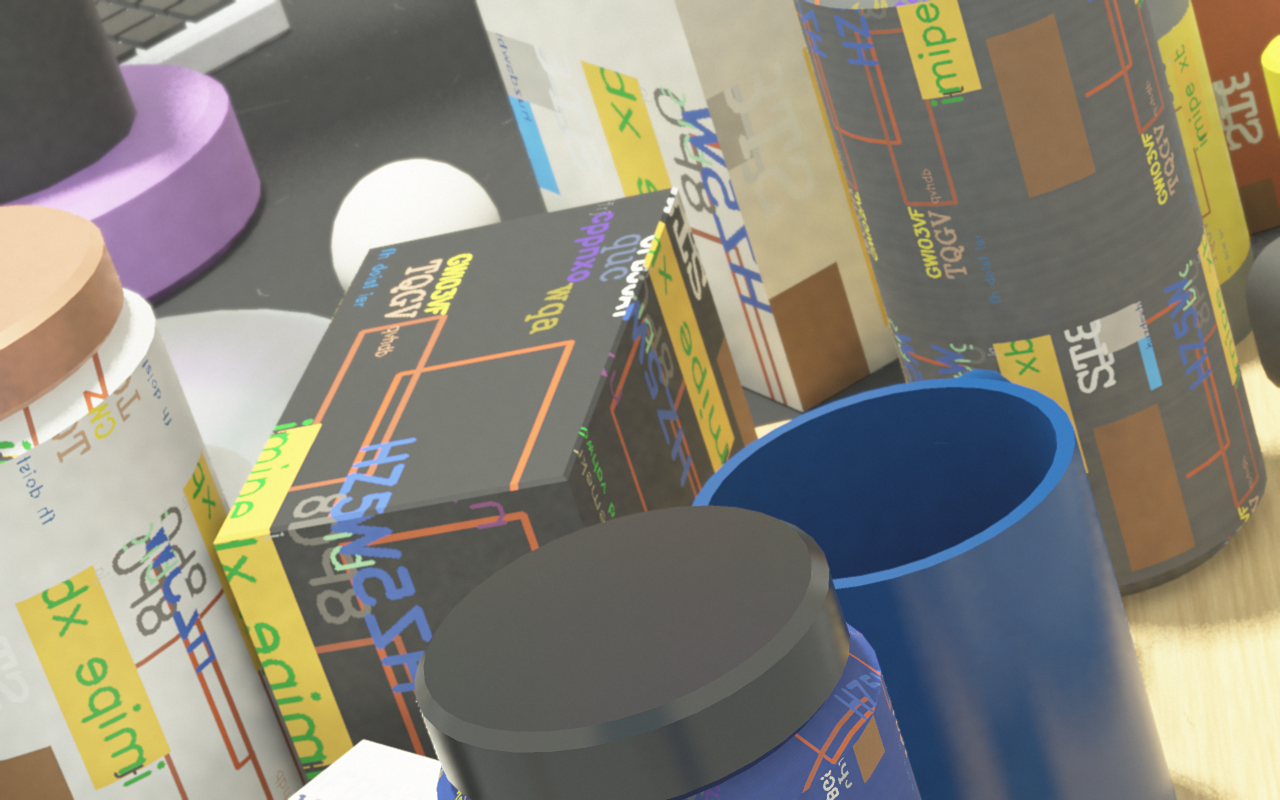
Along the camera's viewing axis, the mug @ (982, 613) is 58.6 centimeters out.
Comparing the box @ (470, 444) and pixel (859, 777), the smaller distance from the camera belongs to pixel (859, 777).
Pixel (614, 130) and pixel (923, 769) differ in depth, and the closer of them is pixel (923, 769).
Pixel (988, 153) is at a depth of 66.1 centimeters.
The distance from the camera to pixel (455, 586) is 67.5 centimeters.
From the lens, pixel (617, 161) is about 83.8 centimeters away.
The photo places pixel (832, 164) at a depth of 80.6 centimeters.
